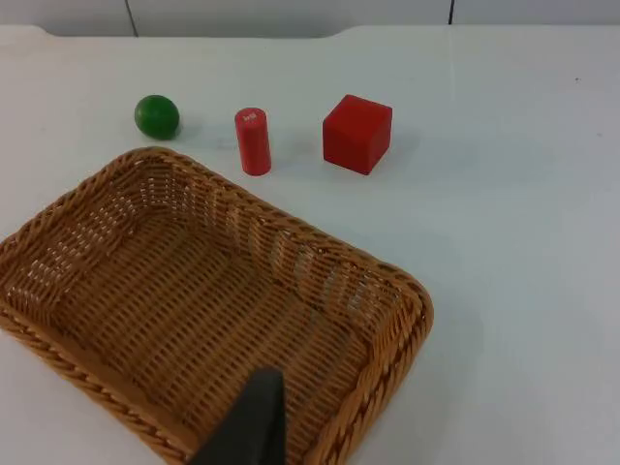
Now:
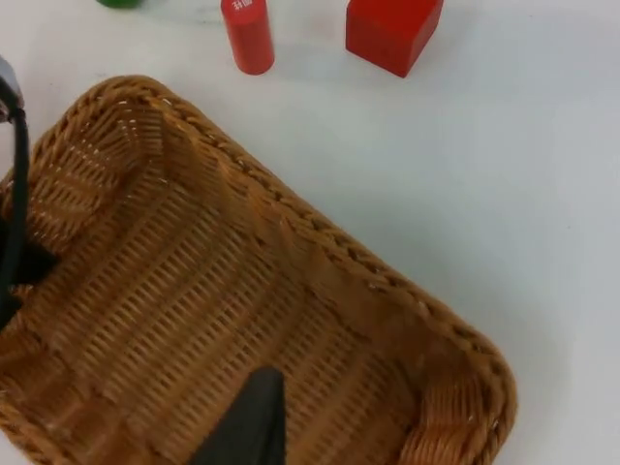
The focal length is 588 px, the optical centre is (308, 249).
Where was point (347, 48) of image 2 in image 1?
[325, 159]
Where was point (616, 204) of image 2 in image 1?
[536, 248]
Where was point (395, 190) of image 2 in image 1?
[364, 243]
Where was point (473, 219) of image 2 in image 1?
[425, 260]
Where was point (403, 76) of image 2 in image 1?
[366, 173]
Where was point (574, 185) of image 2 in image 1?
[502, 237]
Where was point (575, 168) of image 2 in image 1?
[501, 226]
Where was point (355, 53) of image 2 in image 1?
[331, 162]
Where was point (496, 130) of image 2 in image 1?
[439, 204]
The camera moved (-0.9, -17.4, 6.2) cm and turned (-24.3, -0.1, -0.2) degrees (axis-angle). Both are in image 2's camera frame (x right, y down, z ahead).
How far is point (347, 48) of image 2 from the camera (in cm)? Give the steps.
Match in image 1: (325, 159)
Lens distortion: small
Without the rotation = (325, 159) rotated by (24.3, 0.1, 0.2) degrees = (330, -133)
Parallax in y = -133 - 48 = -181 px
Pixels from centre = -133 - 249 = -382 px
Depth = (focal length * move down - pixels from centre * move ahead) / parallax = (588 * (-17.4) - (-382) * 6.2) / (-181) = (-10231.2 - (-2368.4)) / (-181) = -7862.8 / (-181) = 43.4 cm
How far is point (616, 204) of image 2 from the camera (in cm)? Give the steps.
Match in image 1: (536, 248)
Lens distortion: small
Without the rotation = (536, 248) rotated by (24.3, 0.1, 0.2) degrees = (560, -17)
Parallax in y = -17 - 204 = -221 px
Pixels from centre = -17 - 249 = -266 px
Depth = (focal length * move down - pixels from centre * move ahead) / parallax = (588 * (-17.4) - (-266) * 6.2) / (-221) = (-10231.2 - (-1649.2)) / (-221) = -8582 / (-221) = 38.8 cm
